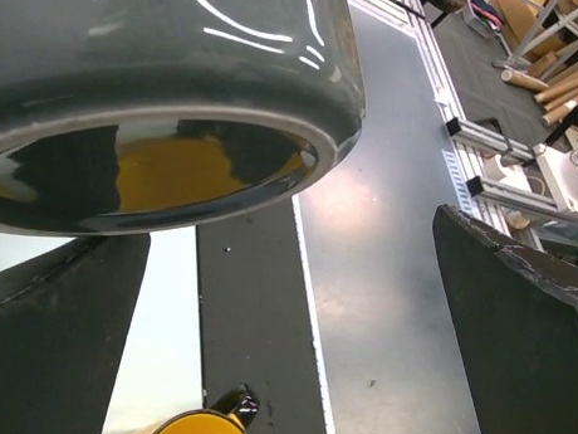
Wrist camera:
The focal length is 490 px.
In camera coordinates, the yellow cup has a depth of 30.6 cm.
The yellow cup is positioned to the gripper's left.
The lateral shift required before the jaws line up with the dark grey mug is 1.8 cm left.
